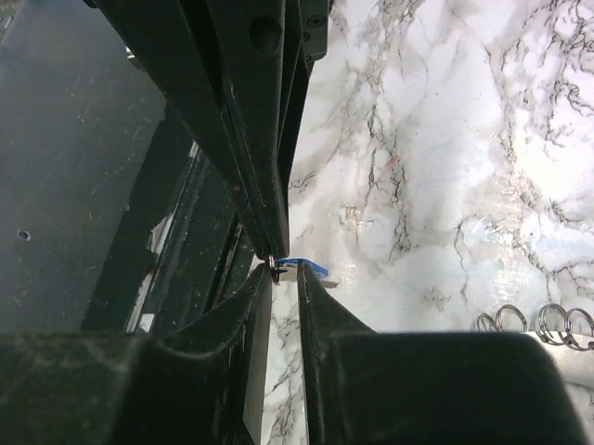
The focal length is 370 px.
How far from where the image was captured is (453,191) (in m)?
0.26

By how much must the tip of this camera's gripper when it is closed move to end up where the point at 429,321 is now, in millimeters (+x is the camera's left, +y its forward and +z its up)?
(-91, 87, -43)

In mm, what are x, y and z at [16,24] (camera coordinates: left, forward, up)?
(438, 559, 310)

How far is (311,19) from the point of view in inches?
5.04

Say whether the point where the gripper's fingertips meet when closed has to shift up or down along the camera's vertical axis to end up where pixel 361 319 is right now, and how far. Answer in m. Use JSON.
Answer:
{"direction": "down", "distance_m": 0.046}

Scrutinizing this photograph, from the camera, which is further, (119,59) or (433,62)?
(119,59)

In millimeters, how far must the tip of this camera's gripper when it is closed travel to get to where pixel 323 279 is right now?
124

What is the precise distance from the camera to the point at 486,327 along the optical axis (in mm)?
223

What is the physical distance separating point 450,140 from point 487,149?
0.03 m

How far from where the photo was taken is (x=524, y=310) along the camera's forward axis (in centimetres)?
21.9

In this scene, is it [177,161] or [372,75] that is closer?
[372,75]

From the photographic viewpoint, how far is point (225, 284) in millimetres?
309

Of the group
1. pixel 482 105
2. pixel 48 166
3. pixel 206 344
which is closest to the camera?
pixel 206 344

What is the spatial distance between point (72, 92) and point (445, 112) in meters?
0.44

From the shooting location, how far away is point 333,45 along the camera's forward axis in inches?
13.08

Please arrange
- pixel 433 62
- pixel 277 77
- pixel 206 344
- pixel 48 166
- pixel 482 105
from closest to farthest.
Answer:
pixel 206 344
pixel 277 77
pixel 482 105
pixel 433 62
pixel 48 166

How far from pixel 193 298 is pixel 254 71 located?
24.7 cm

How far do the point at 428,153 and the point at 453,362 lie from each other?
0.852 feet

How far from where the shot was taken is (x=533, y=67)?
0.859ft

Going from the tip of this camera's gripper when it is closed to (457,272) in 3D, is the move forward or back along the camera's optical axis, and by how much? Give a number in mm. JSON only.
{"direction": "forward", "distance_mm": 90}

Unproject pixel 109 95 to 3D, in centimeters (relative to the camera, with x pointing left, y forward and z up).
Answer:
(22.2, 42.2, 15.2)

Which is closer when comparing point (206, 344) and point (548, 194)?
point (206, 344)

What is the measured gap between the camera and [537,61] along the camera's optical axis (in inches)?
10.30

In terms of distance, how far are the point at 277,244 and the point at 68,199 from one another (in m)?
0.36

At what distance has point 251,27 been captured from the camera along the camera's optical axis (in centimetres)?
8.8

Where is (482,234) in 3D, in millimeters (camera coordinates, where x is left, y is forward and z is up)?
(-121, 241, -6)

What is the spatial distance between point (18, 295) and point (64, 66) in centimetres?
30.1
